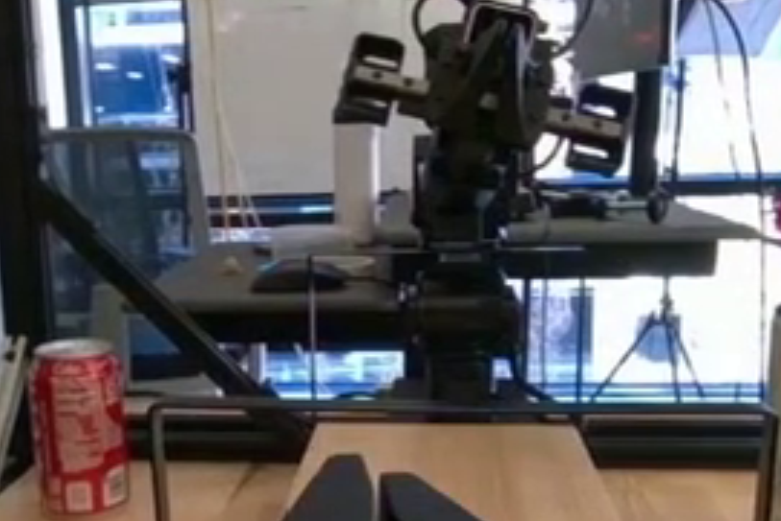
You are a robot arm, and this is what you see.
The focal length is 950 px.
[request] How wide should I open the fingers to get around the red Coca-Cola can at [79, 438]? Measure in centimetres. Roughly is fine. Answer in a sentence.
[reply] To grasp the red Coca-Cola can at [79, 438], the gripper must open about 6 centimetres.
[request] The red Coca-Cola can at [79, 438] length? Measure in centimetres. Roughly is fine. Answer in a sentence.
[reply] In the real world, the longest dimension of the red Coca-Cola can at [79, 438] is about 12 centimetres.
[request] Please report the distance between the lens and the red Coca-Cola can at [79, 438]. Measure in centimetres. Roughly is fine. Answer in a sentence.
[reply] The distance from the camera to the red Coca-Cola can at [79, 438] is 66 centimetres.
